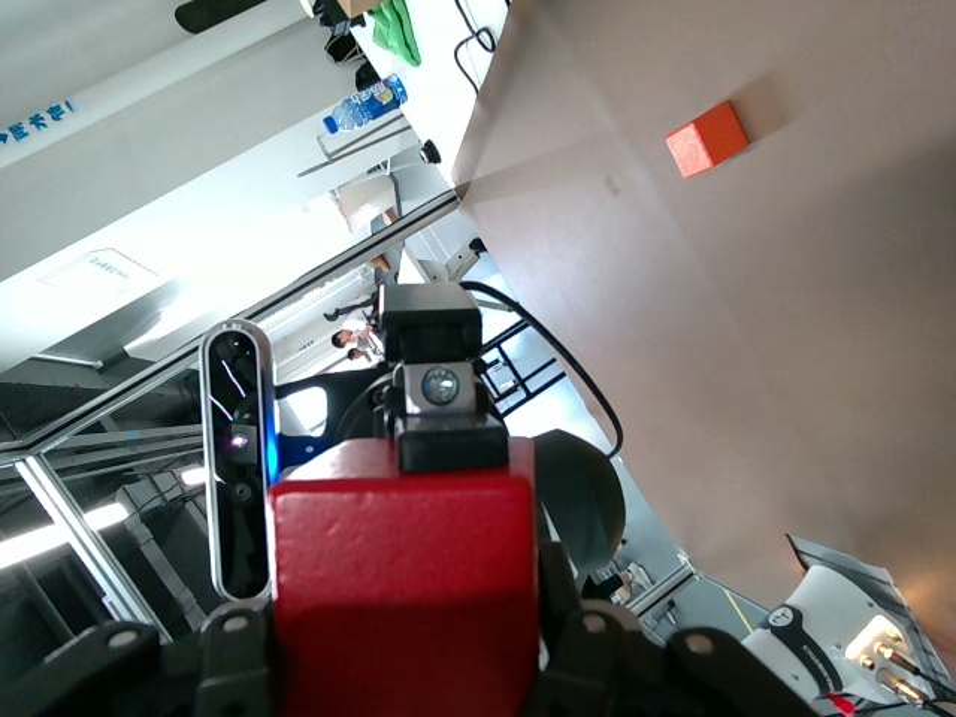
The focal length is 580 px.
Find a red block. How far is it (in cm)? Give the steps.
Location: (711, 138)
Edges: (674, 156), (738, 124)
Size in the image = sqrt((738 - 674)^2 + (156 - 124)^2) = 72 px
Actual size ≈ 7.1 cm
Depth = focal length * actual size / size in the image = 580 * 7.1 / 72 = 57.2 cm
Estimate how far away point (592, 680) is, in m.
0.093
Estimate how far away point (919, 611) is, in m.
0.767
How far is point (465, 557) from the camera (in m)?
0.109
